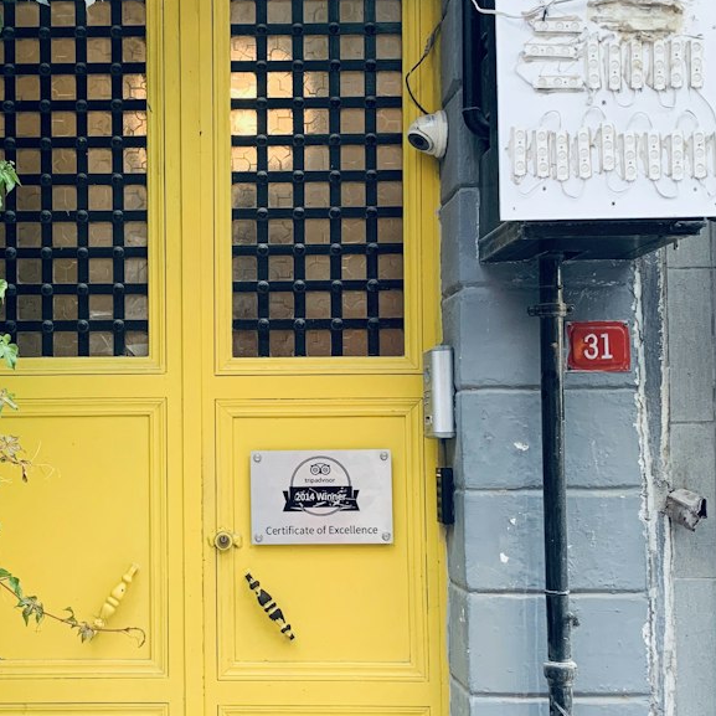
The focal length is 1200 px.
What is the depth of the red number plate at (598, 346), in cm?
300.0
